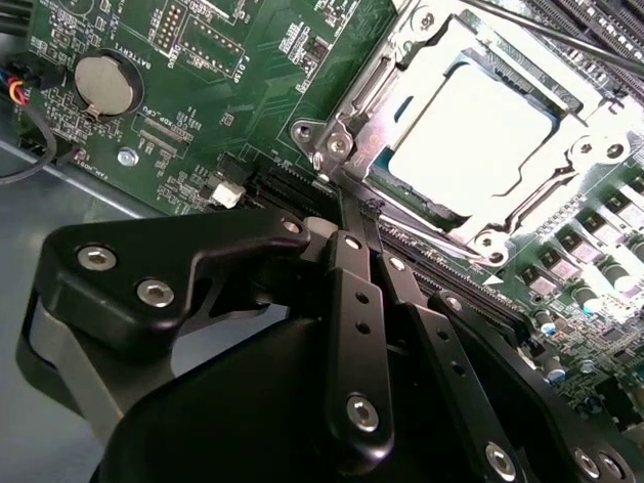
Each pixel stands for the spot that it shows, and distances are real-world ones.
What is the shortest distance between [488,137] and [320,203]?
64mm

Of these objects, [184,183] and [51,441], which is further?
[51,441]

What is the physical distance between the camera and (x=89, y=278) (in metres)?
0.066

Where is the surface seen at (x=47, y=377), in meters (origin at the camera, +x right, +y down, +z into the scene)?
(-0.052, 0.026, 0.076)

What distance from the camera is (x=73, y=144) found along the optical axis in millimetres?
154

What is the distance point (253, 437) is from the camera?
60 millimetres

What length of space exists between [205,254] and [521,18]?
0.114 metres

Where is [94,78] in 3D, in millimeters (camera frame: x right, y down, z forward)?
(-77, -55, 135)

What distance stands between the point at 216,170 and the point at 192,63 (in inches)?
1.53

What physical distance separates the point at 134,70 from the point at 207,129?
0.100 ft

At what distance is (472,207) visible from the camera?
14.9cm

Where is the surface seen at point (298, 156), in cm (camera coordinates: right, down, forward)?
(-0.9, -3.2, 15.1)

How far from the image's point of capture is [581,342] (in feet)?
0.626

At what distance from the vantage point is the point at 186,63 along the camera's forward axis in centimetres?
13.7

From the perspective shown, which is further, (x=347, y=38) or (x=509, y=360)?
(x=347, y=38)

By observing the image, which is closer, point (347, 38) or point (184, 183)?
point (347, 38)

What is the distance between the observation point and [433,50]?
122mm

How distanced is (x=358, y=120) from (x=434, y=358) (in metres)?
0.085

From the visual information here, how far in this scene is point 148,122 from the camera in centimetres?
14.8

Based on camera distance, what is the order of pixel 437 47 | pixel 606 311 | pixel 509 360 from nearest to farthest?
1. pixel 509 360
2. pixel 437 47
3. pixel 606 311

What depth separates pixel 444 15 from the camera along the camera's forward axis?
0.391 ft

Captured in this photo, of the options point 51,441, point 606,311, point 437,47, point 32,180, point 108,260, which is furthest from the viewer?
point 51,441

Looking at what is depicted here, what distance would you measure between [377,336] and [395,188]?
83mm
